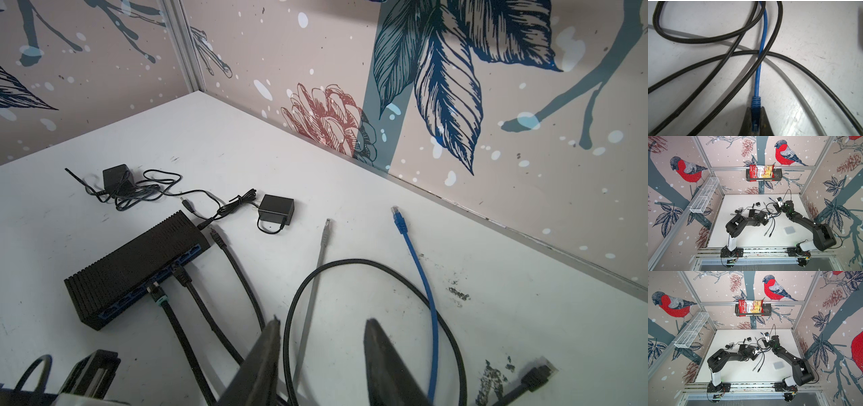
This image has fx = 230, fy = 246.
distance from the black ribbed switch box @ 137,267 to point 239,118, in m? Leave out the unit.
0.402
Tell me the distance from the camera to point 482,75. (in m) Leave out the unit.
0.326
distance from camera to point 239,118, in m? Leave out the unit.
0.577
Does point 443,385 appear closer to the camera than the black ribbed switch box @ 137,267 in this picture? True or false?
true
